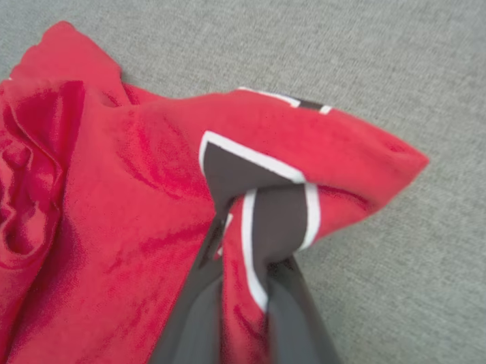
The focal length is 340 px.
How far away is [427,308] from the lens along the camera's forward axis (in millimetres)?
122

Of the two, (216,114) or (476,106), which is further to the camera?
(476,106)

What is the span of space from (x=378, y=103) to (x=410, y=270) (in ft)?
0.235

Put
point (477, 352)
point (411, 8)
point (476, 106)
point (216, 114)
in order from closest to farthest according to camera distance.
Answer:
point (216, 114)
point (477, 352)
point (476, 106)
point (411, 8)

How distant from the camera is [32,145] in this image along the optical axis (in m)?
0.149

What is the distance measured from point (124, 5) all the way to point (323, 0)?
121mm

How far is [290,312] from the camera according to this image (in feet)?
0.219

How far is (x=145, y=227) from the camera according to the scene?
5.70 inches

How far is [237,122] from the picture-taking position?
0.089 metres

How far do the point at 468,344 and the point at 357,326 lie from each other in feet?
0.122

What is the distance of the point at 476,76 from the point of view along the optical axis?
143 mm

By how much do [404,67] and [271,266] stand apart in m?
0.121

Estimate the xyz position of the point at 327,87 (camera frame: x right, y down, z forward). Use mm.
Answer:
(39, -44, 157)

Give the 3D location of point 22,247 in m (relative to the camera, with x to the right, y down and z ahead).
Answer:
(-0.096, 0.028, 0.141)

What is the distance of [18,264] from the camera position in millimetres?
135

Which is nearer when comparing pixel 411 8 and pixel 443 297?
pixel 443 297

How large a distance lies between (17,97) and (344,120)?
0.456 feet

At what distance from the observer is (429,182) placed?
0.441ft

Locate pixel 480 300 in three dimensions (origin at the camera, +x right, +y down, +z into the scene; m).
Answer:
(0.084, 0.042, 0.119)

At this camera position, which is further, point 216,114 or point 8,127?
point 8,127

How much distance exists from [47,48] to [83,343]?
164 millimetres

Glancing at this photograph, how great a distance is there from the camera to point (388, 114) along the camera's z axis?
0.479 feet

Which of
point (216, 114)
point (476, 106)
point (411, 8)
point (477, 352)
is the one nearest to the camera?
point (216, 114)
